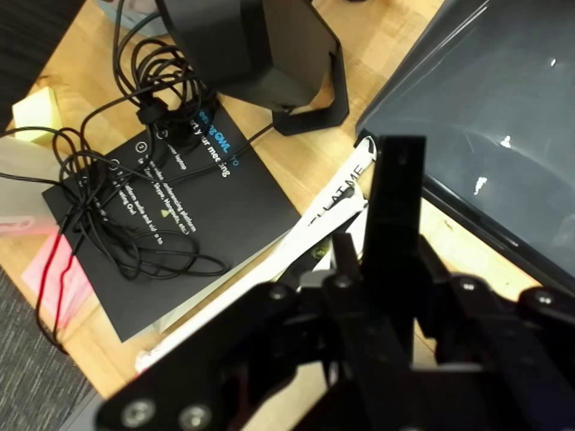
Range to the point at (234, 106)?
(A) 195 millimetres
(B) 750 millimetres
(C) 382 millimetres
C
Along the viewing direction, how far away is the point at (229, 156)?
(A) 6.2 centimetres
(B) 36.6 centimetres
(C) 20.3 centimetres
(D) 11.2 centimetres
B
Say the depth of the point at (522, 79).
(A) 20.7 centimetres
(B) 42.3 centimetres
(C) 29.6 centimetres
C
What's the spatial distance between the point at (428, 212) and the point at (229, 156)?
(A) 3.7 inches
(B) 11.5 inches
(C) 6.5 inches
C
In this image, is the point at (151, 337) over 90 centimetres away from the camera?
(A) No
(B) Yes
A
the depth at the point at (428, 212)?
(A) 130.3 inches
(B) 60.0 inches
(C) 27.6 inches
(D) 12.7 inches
D
